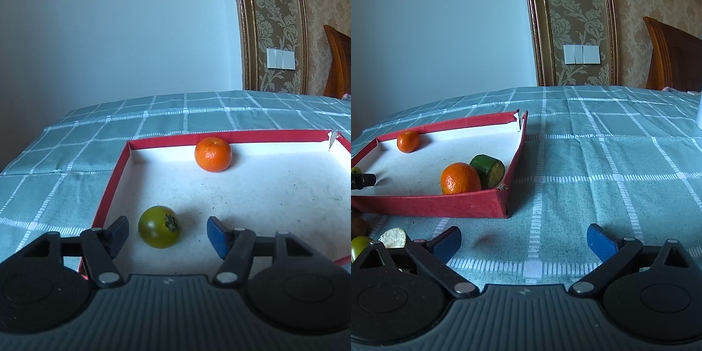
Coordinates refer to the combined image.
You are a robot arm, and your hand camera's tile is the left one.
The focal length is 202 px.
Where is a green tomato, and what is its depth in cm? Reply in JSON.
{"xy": [158, 226], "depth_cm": 14.4}
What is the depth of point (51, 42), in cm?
56.0
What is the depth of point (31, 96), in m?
0.651
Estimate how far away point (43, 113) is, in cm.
70.3
